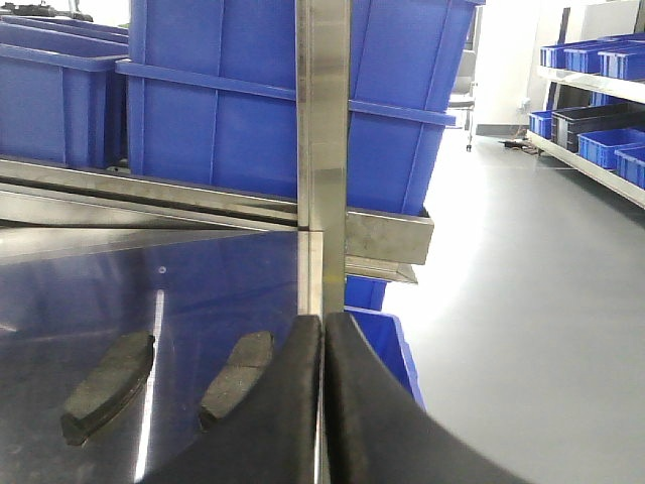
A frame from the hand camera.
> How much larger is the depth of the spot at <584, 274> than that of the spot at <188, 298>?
190.7 centimeters
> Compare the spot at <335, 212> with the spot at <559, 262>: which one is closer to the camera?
the spot at <335, 212>
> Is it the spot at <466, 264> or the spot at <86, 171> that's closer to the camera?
the spot at <86, 171>
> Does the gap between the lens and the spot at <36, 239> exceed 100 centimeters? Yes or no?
no
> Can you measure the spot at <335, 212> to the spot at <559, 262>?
218.4 centimeters
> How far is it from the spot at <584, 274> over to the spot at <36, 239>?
237.1 centimeters
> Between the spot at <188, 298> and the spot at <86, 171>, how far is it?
31.2 centimeters
